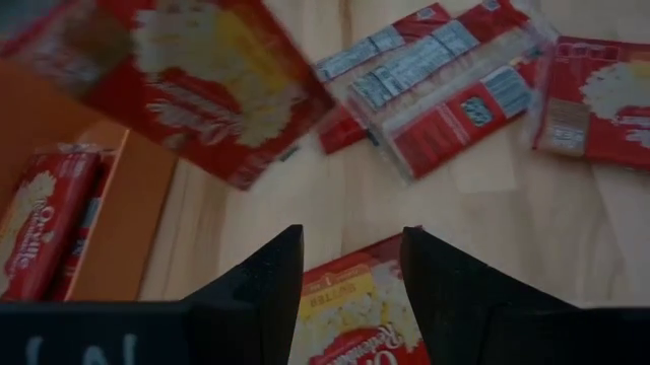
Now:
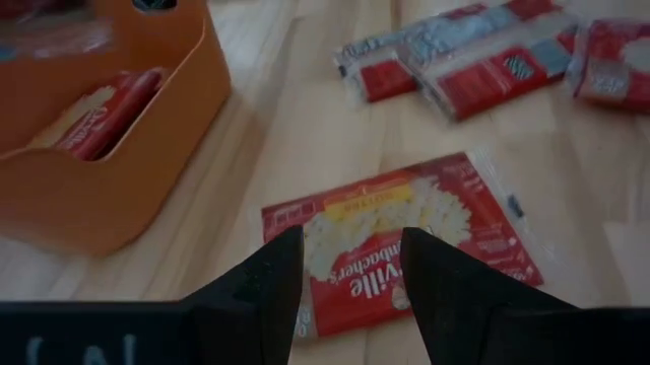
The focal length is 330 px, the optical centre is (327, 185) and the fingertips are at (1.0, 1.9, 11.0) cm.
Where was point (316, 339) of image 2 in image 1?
out of view
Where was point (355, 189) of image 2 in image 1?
[320, 278]
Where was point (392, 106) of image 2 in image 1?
[349, 161]
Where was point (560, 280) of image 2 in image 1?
out of view
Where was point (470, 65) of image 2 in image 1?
[426, 112]
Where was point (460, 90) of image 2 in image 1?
[416, 146]
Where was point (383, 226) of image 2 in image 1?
[348, 325]
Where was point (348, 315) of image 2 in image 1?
out of view
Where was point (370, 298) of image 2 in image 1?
out of view
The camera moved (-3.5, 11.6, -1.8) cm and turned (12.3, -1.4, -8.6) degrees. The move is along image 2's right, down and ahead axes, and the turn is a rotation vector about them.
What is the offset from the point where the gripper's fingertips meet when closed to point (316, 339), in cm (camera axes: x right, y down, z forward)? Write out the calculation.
Same point in image 1: out of view, so can't triangulate
Estimated depth ≈ 19.5 cm
Right of the camera = (x - centre x) * depth / focal length = (316 - 327) * 19.5 / 330 = -0.7 cm
Down from the camera = (y - centre y) * depth / focal length = (339 - 185) * 19.5 / 330 = 9.1 cm
From the fingertips = (right, down, depth) - fingertips = (-0.7, 9.1, 19.5) - (1.0, 1.9, 11.0) = (-1.7, 7.2, 8.5) cm
If I closed now, would that point be between the fingertips? no
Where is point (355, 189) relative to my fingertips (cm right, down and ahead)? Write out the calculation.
Same point in image 1: (320, 278)
Lens distortion: small
Corrected for the turn = (320, 278) rotated by (-12.3, 1.4, 8.6) degrees = (307, 359)
Disparity in y = 359 - 189 = 170 px
Pixels from centre = 359 - 185 = 174 px
Depth = (focal length * move down - pixels from centre * move ahead) / disparity = (330 * 11.6 - 174 * (-1.8)) / 170 = (3828 - (-313.2)) / 170 = 4141.2 / 170 = 24.4 cm
Right of the camera = (x - centre x) * depth / focal length = (355 - 327) * 24.4 / 330 = 2.1 cm
Down from the camera = (y - centre y) * depth / focal length = (189 - 185) * 24.4 / 330 = 0.3 cm
From the fingertips = (right, down, depth) - fingertips = (2.1, 0.3, 24.4) - (1.0, 1.9, 11.0) = (1.1, -1.6, 13.4) cm
If I closed now, would that point be between the fingertips? no
